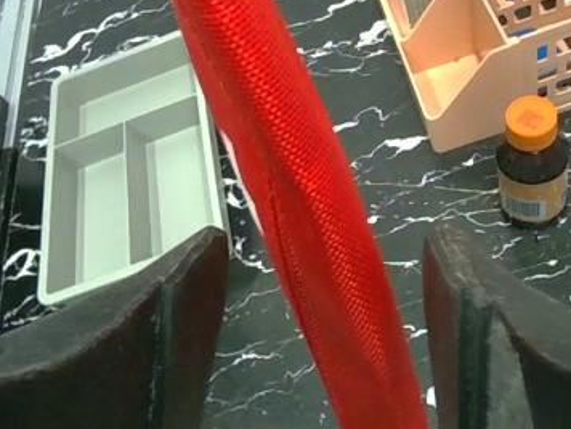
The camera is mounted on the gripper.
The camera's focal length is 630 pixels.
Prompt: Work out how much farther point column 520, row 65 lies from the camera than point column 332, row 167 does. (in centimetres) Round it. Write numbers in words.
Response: twenty-eight centimetres

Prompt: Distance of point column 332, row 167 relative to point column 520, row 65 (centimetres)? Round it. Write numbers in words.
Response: thirty-three centimetres

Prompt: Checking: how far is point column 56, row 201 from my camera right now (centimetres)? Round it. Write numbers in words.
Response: fifty-three centimetres

